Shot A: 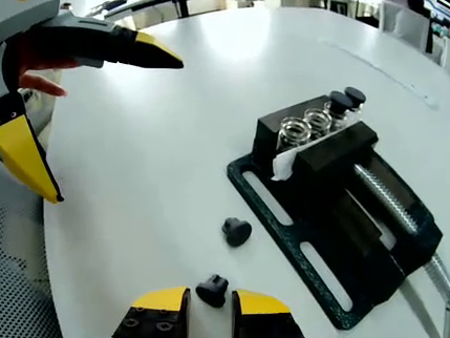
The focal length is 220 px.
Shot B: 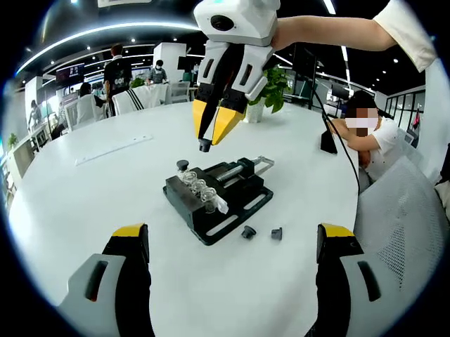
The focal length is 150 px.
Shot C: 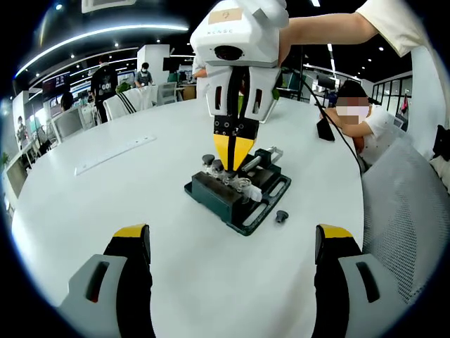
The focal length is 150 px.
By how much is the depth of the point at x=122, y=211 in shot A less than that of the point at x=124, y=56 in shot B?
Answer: 3.332m
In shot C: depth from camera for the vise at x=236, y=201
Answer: 0.181m
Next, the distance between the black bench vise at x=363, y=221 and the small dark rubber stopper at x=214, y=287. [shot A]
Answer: 0.102m
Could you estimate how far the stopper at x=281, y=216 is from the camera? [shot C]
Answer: 0.194m
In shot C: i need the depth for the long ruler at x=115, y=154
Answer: 0.351m
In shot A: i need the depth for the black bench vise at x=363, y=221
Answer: 0.122m
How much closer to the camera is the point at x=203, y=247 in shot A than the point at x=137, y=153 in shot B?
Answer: 0.215m
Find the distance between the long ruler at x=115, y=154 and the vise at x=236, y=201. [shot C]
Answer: 0.399m
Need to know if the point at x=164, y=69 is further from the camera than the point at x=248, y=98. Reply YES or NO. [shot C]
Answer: YES
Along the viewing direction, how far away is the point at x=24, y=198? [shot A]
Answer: 0.162m
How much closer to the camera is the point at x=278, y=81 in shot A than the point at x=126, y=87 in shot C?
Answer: 1.798m
